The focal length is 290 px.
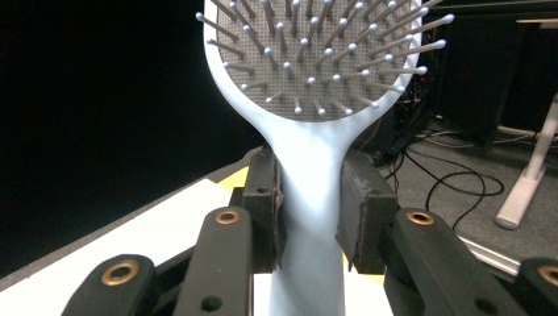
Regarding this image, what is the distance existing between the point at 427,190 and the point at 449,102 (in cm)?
63.4

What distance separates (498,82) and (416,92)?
0.414 meters

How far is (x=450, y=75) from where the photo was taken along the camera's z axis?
5.161 feet

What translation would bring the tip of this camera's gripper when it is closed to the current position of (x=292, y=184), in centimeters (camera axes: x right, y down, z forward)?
(-0.4, 0.2, -2.4)

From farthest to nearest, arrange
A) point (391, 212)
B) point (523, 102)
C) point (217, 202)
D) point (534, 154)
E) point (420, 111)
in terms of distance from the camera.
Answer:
point (420, 111)
point (523, 102)
point (534, 154)
point (217, 202)
point (391, 212)

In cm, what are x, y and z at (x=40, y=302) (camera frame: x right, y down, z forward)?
(-25.3, 15.3, 30.2)

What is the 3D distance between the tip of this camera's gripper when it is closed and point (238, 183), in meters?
0.364

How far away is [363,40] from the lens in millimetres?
80

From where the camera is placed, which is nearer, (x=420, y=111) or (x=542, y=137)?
(x=542, y=137)

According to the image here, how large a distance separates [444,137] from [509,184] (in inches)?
19.38

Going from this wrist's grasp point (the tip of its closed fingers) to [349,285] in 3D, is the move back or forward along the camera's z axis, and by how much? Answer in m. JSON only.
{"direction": "forward", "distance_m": 0.166}

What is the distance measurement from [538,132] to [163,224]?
1.747 m

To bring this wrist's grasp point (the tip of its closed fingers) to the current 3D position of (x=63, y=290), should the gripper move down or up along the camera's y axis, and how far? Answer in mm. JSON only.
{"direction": "down", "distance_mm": 139}

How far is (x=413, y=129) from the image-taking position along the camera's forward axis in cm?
164.8

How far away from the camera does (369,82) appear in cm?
8.3

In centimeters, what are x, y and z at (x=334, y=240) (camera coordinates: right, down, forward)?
(1.8, 2.6, 9.1)

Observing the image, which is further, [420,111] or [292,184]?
[420,111]

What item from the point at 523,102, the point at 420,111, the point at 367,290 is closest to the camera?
the point at 367,290

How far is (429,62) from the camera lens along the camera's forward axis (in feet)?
5.378

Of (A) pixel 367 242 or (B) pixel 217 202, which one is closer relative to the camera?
(A) pixel 367 242

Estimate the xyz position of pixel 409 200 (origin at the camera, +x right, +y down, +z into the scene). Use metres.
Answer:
(0.594, 0.195, 1.289)

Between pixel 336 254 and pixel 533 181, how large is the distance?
1580 mm

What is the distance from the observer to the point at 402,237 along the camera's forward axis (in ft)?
0.208

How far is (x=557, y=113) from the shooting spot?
3.657 feet

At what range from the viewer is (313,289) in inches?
3.58

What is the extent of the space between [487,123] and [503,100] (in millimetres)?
144

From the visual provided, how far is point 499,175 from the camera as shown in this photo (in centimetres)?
135.1
